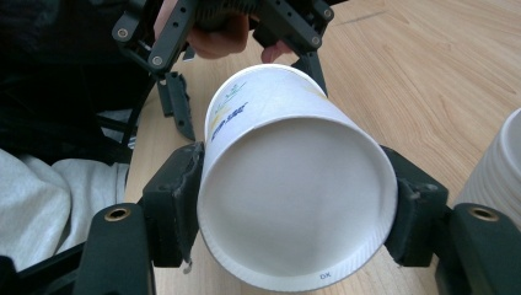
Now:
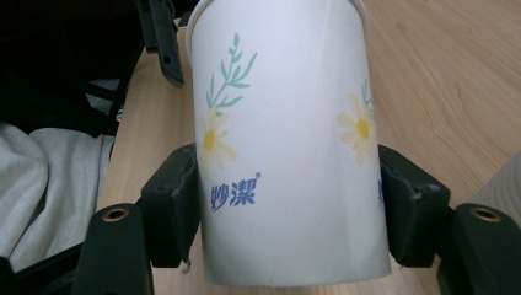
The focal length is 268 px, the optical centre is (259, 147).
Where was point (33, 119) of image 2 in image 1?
[54, 150]
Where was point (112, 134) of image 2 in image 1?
[126, 162]
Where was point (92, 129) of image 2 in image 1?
[108, 158]
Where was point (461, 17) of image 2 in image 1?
[440, 36]
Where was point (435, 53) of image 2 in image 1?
[419, 69]
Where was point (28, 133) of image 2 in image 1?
[51, 164]
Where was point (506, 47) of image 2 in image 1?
[483, 60]
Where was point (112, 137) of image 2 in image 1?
[126, 164]
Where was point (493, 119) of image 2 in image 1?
[475, 126]
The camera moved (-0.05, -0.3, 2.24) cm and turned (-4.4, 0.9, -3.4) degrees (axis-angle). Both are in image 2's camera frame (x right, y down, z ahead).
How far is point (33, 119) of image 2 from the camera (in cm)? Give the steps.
In image 1: (54, 150)
Lens distortion: small
Without the rotation = (54, 150) rotated by (4.4, -0.9, 3.4) degrees = (47, 117)
Parallax in x = 47 - 33 = 14 px
Pixels from centre = 47 - 259 = -212 px
Depth = (focal length * move right - pixels from centre * move ahead) / parallax = (268 * (-0.05) - (-212) * 2.24) / 14 = (-13.4 - (-474.88)) / 14 = 461.48 / 14 = 33.0 cm
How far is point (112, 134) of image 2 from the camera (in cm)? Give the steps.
In image 1: (126, 162)
Lens distortion: small
Without the rotation = (126, 162) rotated by (4.4, -0.9, 3.4) degrees = (121, 133)
Parallax in x = 121 - 112 = 9 px, too small to triangulate
Depth ~ 38.2 cm
